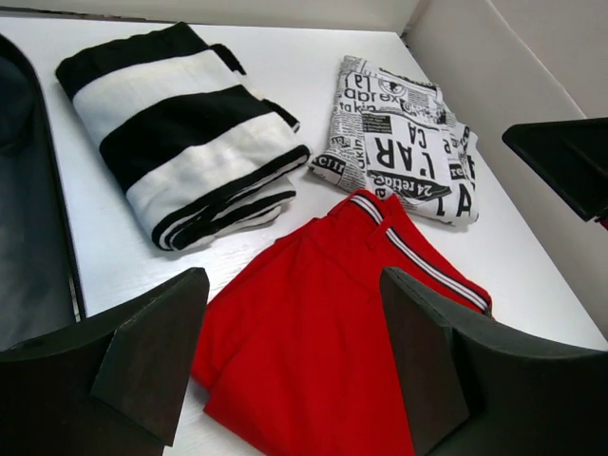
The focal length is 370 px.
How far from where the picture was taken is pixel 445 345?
8.3 cm

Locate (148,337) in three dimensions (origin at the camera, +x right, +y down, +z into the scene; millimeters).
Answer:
(-41, 27, 96)

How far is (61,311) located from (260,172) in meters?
0.228

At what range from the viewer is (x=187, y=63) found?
0.437m

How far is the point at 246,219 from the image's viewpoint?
0.412m

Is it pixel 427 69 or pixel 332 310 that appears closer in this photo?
pixel 332 310

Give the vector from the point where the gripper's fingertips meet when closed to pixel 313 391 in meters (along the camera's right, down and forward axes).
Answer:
(0.011, 0.125, 0.180)

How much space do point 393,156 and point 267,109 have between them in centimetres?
19.4

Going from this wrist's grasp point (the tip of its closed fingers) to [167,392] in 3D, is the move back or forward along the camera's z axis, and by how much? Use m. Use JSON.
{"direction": "back", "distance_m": 0.041}

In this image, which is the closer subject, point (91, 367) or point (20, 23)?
point (91, 367)

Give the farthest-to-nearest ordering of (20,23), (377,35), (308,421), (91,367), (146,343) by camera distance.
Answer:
(377,35) → (20,23) → (308,421) → (146,343) → (91,367)

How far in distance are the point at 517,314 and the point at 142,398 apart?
1.797ft

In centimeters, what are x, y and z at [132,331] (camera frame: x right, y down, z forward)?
(-4.1, 2.3, 8.7)

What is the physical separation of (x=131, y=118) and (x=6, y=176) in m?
0.126

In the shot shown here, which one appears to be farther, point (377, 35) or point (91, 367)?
point (377, 35)

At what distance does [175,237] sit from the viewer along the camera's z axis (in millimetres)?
364

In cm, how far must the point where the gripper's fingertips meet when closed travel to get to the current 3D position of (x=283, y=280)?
22.5

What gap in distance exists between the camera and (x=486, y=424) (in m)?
0.066

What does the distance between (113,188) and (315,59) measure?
400 millimetres

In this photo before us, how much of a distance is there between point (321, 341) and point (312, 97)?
38.0 cm

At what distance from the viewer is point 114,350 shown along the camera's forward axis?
0.261 feet

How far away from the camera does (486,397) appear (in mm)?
64

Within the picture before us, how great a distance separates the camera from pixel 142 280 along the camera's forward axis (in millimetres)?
360

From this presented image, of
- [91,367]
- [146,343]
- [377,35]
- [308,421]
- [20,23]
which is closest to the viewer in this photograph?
[91,367]

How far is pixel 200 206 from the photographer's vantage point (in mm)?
368

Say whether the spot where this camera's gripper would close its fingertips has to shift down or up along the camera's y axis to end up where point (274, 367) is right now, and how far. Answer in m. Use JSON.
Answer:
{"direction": "down", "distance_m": 0.102}

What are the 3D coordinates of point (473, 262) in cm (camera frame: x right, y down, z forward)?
(24.1, 4.2, 53.4)
